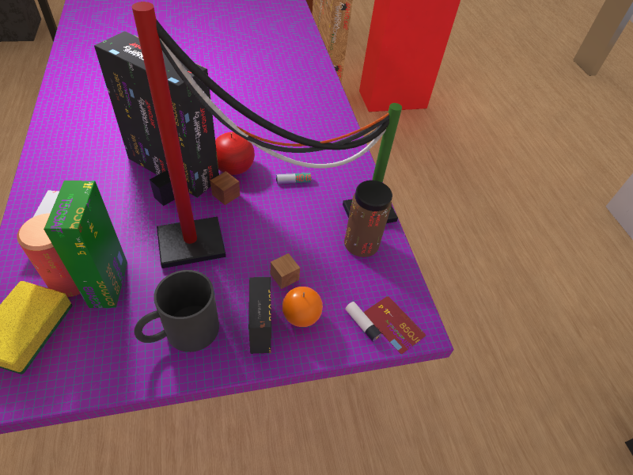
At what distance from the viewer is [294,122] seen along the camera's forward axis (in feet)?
3.31

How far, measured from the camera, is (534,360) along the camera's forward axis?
1.61 meters

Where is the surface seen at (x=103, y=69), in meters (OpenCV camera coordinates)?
(-0.345, -0.272, 0.744)

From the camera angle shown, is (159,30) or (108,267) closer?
(159,30)

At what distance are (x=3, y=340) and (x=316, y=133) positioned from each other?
66.7 centimetres

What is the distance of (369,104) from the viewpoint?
2438 millimetres

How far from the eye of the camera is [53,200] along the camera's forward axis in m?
0.75

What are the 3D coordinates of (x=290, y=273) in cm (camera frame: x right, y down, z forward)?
(-4.0, 5.6, 71.4)

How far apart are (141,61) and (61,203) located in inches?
10.34

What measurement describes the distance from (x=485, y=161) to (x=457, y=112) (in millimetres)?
407

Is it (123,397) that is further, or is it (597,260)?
(597,260)

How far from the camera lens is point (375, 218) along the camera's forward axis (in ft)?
2.31

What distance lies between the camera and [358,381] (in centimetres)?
151.2

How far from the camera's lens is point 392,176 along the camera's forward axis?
2165 millimetres

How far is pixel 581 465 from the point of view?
1.40 m

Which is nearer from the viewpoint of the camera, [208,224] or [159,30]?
[159,30]

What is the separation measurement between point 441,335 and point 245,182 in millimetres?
448

